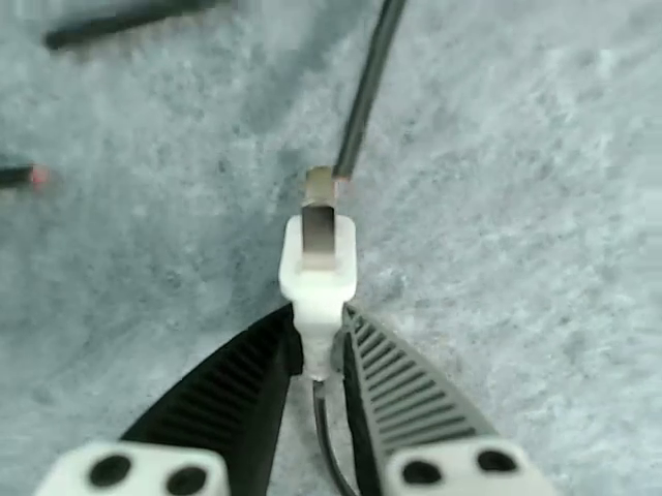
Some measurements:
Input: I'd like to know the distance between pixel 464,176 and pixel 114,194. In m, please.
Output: Roughly 0.072 meters
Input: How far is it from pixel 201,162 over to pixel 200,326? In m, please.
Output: Roughly 0.043 meters
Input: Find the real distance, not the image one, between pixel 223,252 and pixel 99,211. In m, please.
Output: Roughly 0.026 meters
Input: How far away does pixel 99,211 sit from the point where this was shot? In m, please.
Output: Roughly 0.094 meters
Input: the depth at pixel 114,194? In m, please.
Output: Roughly 0.093 meters
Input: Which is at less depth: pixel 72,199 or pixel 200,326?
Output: Pixel 72,199
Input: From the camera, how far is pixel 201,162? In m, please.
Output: Roughly 0.091 meters
